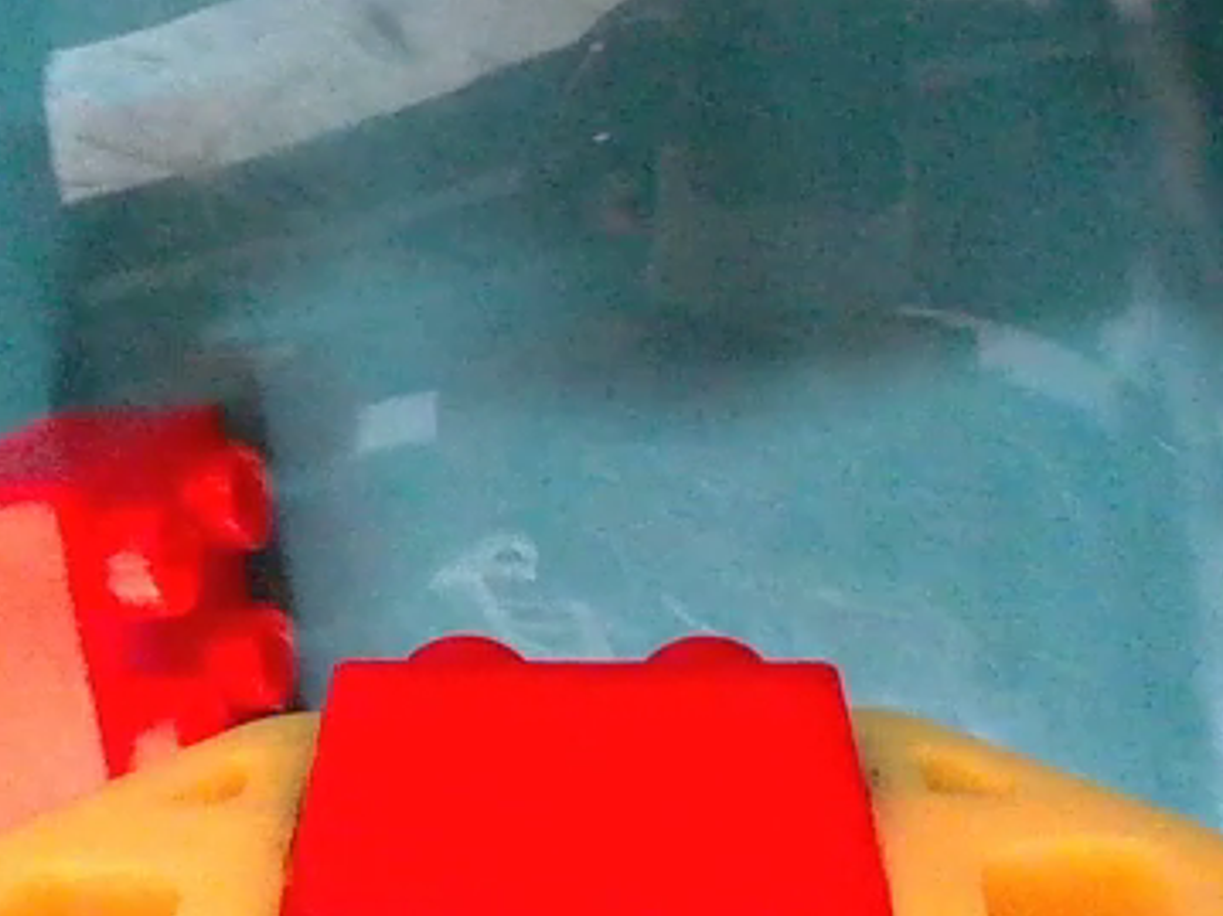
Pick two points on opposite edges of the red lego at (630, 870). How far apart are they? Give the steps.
Real span ≈ 3.0 cm
Endpoints: (291, 870), (880, 870)
Apparent span = 880 - 291 = 589 px
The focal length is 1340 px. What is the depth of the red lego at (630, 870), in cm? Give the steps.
Depth = focal length * real span / apparent span = 1340 * 3.0 / 589 = 6.8 cm
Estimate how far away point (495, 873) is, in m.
0.063
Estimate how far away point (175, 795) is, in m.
0.078
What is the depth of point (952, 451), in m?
0.121
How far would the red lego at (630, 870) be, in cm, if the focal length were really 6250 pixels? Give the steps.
Depth = focal length * real span / apparent span = 6250 * 3.0 / 589 = 31.8 cm
